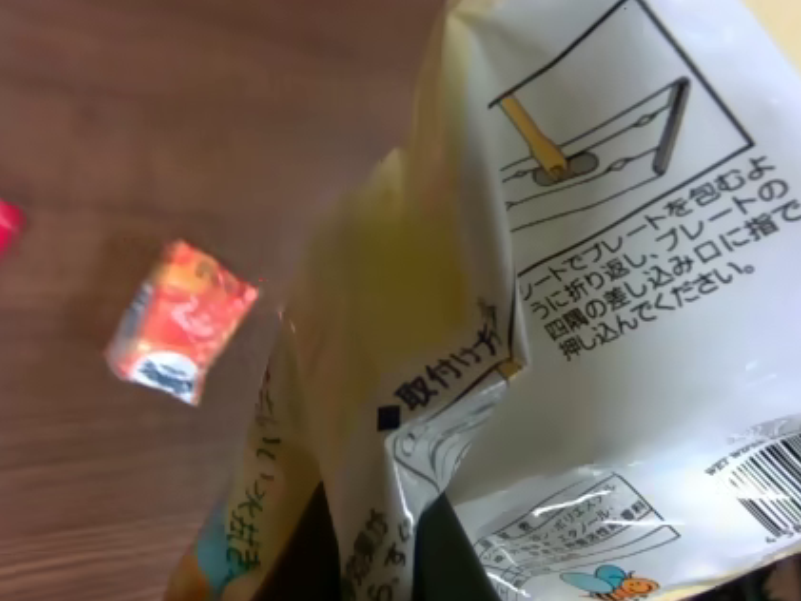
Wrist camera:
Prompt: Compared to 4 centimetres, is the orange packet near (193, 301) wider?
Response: yep

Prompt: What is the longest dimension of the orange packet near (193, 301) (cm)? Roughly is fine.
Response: 7 centimetres

